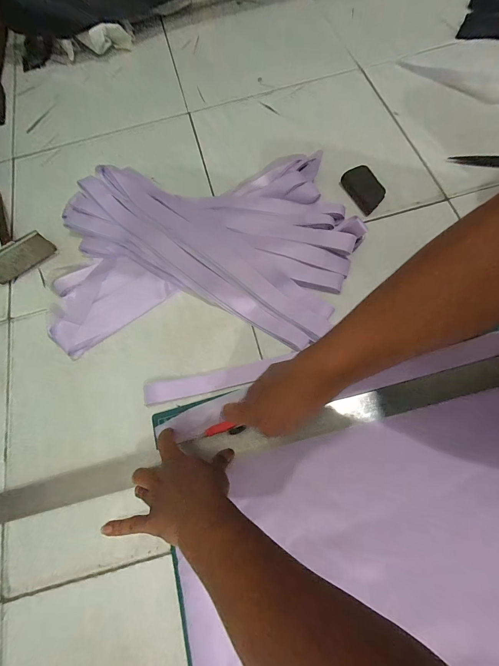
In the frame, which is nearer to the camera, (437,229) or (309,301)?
(309,301)

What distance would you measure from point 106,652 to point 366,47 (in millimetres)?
1226

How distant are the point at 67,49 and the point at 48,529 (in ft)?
3.279

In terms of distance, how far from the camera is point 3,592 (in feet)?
1.186

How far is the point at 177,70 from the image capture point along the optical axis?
64.3 cm

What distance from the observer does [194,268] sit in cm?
47.4

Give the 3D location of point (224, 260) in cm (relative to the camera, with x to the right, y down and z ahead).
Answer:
(-4.0, -11.6, 46.4)

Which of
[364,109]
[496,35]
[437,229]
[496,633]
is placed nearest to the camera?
[496,633]

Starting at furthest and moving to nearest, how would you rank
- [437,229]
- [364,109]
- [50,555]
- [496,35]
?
[496,35], [364,109], [437,229], [50,555]

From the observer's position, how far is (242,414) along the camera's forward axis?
34.9 centimetres

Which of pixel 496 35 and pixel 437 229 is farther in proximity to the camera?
pixel 496 35

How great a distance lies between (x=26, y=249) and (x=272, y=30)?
868mm

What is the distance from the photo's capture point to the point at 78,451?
1.349ft

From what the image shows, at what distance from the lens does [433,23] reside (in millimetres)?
700

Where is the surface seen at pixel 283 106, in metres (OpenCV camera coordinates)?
(0.074, -0.489, 0.628)

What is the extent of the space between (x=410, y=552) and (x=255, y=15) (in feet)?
3.886

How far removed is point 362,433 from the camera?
38.8cm

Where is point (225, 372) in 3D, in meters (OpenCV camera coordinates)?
(-0.037, 0.059, 0.438)

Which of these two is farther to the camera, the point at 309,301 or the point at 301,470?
the point at 309,301

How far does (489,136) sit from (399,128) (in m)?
0.171

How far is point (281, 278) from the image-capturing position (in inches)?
18.34

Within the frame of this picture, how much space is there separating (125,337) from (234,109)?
53.9 cm

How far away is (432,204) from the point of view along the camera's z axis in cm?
52.0
